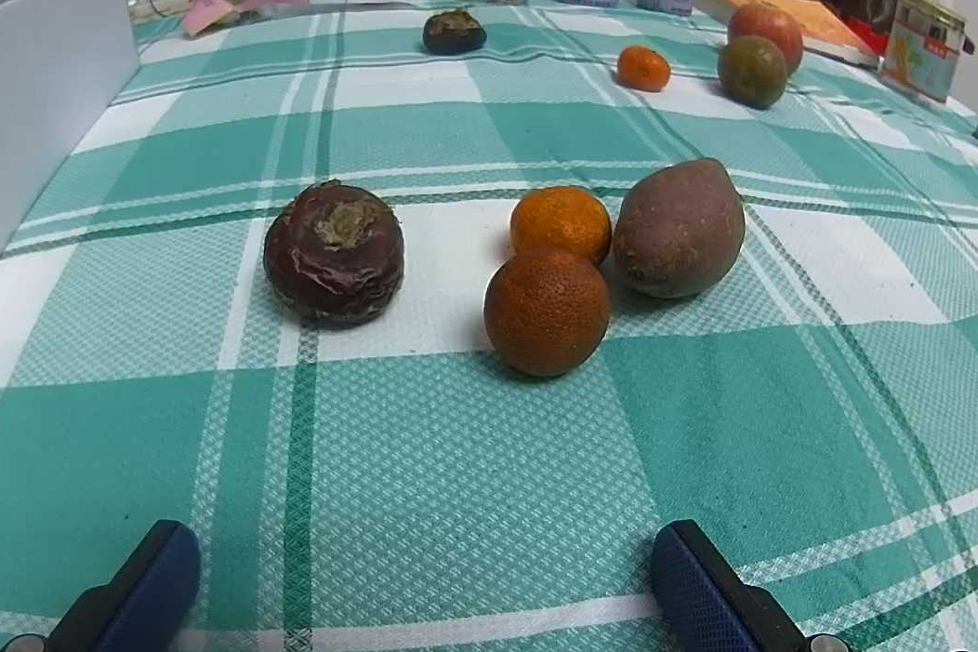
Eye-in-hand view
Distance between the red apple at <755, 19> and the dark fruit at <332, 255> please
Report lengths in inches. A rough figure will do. 17 in.
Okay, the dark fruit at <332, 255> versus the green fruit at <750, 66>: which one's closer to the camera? The dark fruit.
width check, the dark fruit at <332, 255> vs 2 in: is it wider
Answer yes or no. No.
